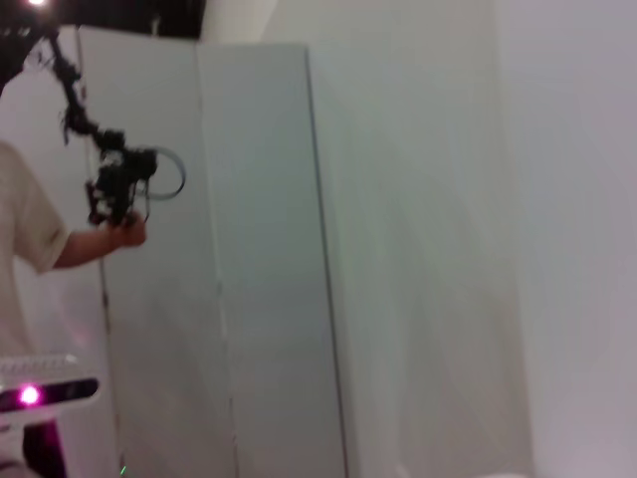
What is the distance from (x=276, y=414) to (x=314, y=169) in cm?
72.6

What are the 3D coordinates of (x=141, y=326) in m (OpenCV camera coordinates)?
(-0.515, 0.240, 1.702)

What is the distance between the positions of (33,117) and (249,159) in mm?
574

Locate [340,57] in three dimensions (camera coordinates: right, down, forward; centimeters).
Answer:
(3.7, -43.3, 142.6)

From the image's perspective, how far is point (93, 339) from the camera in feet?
5.483

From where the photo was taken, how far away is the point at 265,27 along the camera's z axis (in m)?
2.115

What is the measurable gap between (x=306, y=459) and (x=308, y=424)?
102 millimetres

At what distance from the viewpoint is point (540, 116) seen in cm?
68.4

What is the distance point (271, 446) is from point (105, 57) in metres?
1.198

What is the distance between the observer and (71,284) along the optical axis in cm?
165.7

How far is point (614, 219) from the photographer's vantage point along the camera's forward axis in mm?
591

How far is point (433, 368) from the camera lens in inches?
43.79

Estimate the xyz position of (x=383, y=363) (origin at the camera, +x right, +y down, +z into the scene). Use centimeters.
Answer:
(13.3, 28.0, 136.7)

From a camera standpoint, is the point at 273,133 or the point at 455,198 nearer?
the point at 455,198

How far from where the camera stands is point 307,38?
1674 mm

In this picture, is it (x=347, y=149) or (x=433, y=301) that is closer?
(x=433, y=301)

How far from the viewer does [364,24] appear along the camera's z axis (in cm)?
126.7

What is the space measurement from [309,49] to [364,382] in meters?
0.905

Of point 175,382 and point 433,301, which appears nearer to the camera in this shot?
point 433,301

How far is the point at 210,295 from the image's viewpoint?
68.26 inches

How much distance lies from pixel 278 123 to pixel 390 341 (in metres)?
0.763
